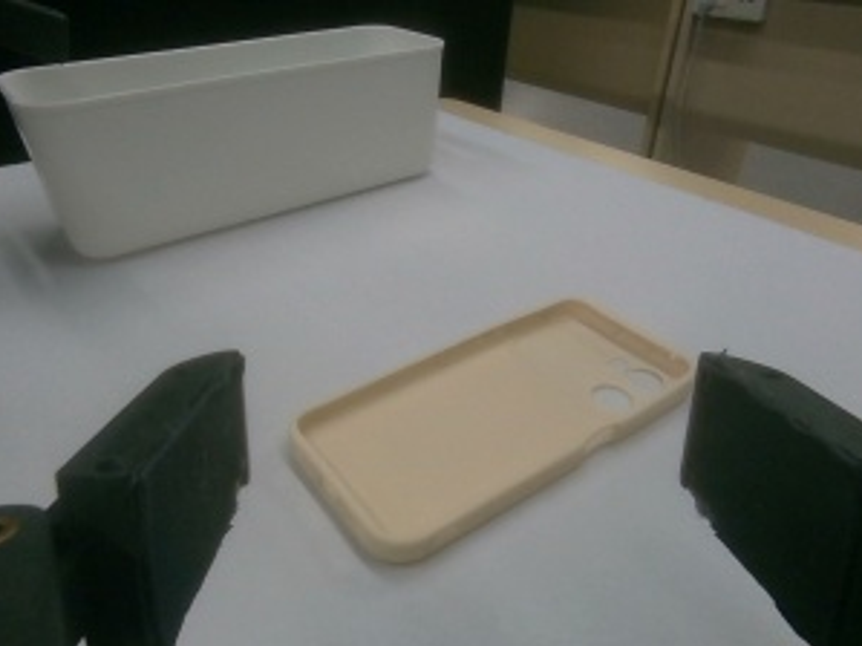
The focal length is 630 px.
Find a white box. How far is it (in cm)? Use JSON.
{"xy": [191, 139], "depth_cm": 36.3}
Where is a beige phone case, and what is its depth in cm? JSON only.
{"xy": [433, 448], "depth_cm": 25.3}
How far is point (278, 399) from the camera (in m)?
0.277
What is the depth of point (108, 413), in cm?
26.8
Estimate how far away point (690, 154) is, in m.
1.880
